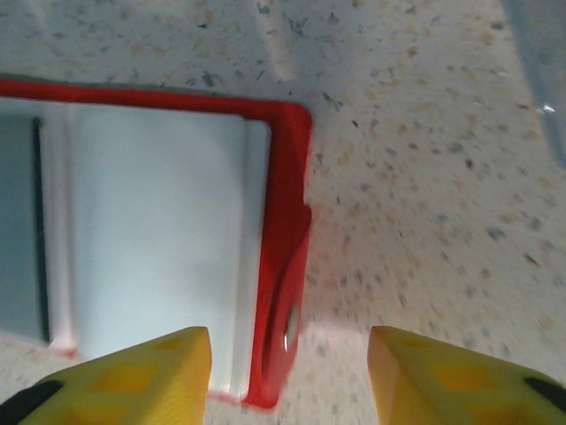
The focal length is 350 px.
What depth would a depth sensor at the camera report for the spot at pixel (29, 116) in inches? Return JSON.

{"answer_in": 4.8}

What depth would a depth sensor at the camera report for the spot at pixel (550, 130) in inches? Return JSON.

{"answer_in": 3.5}

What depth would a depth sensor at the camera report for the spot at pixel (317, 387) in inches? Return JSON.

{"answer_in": 4.7}

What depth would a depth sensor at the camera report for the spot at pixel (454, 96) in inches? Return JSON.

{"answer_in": 3.7}

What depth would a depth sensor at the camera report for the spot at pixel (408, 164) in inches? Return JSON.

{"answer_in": 3.9}

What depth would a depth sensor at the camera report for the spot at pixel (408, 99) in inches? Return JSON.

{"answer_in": 3.8}

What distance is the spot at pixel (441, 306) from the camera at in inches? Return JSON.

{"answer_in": 4.1}

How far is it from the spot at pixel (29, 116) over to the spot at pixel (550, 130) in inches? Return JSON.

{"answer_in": 6.5}

